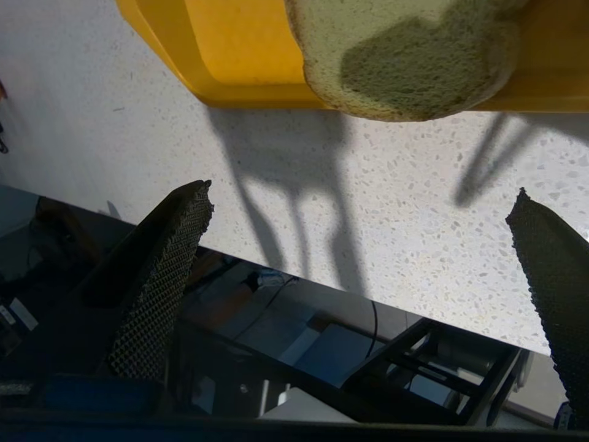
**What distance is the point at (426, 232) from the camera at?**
About 22.9 cm from the camera.

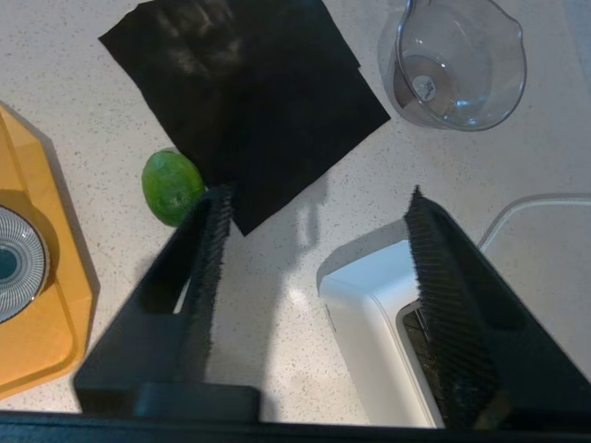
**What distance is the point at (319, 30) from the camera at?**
About 47.8 cm from the camera.

